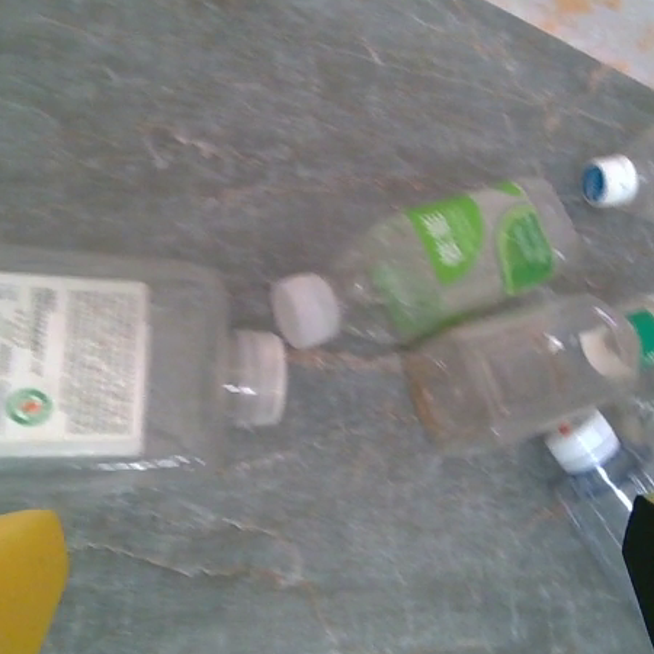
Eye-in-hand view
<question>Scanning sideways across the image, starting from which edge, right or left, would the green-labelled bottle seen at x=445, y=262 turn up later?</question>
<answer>Left.</answer>
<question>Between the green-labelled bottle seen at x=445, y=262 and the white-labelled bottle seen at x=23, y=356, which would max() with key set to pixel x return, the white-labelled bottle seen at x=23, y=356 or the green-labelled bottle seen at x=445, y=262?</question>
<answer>The green-labelled bottle.</answer>
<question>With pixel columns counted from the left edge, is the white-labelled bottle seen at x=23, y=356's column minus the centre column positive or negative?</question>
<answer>Negative.</answer>
